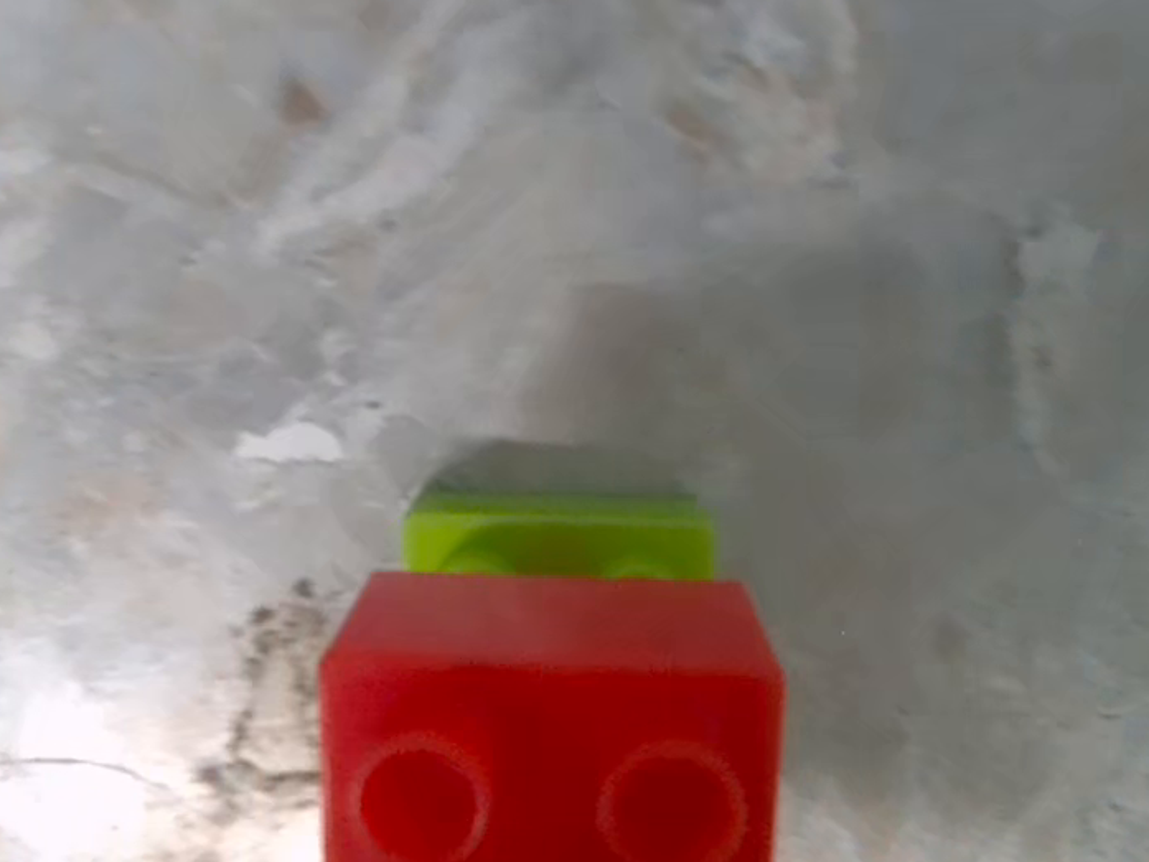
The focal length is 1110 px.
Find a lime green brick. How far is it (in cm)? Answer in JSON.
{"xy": [462, 528], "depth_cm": 11.3}
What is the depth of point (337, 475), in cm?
12.0
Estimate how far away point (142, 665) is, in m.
0.12
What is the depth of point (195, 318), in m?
0.12
